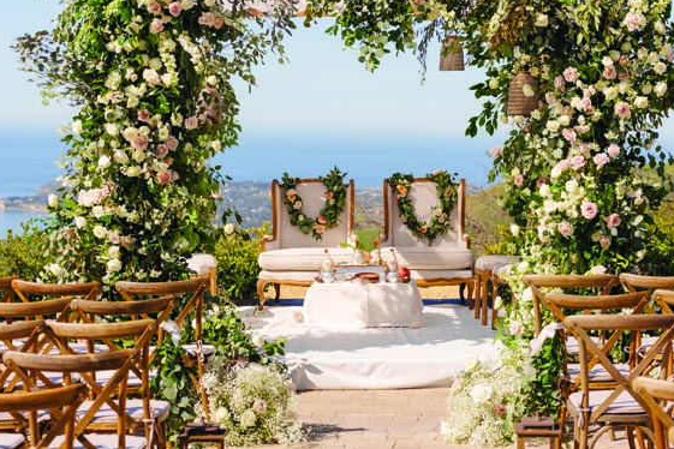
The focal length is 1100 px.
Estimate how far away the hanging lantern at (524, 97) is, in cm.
782.8
